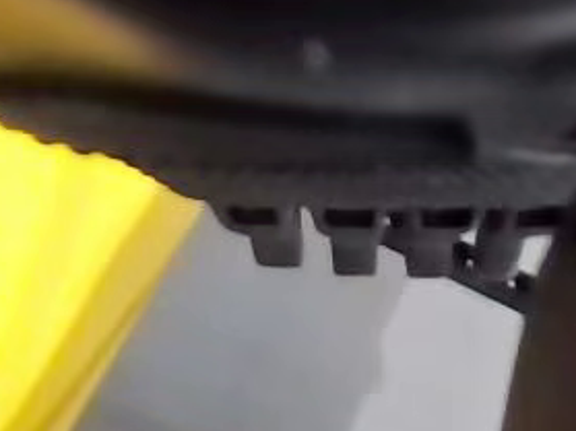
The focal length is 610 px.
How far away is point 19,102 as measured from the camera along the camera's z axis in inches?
2.42

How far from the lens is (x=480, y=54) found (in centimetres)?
5.0

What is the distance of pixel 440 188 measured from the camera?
6.3cm

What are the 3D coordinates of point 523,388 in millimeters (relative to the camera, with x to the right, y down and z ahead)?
(25, 19, 62)

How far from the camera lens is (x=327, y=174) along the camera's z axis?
0.063 meters

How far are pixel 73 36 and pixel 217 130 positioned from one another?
0.013m

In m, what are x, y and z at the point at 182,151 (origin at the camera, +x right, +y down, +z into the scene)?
(-0.010, -0.006, 0.063)

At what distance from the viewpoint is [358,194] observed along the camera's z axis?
0.067m

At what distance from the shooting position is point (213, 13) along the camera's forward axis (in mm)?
53

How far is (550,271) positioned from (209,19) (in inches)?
1.59

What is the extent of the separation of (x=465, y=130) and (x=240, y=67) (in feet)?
0.066

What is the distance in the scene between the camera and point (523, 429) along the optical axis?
6.0 centimetres

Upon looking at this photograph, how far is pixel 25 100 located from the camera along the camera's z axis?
2.40 inches

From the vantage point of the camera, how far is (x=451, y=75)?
52mm

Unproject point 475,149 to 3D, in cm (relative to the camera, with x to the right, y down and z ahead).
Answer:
(1.7, -0.6, 5.7)
